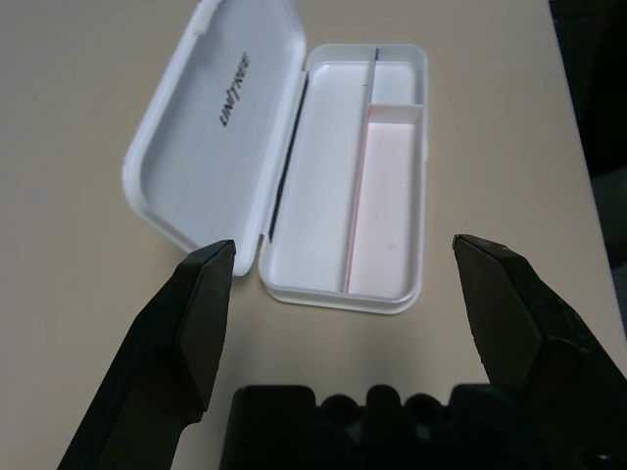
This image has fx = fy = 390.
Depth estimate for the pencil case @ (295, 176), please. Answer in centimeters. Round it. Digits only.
24
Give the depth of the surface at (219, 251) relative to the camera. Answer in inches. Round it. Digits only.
4
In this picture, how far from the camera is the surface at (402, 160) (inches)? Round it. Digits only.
10
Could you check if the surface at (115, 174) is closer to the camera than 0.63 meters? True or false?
True
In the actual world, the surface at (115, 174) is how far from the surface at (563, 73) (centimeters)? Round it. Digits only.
32
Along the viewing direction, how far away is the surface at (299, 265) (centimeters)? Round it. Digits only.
21
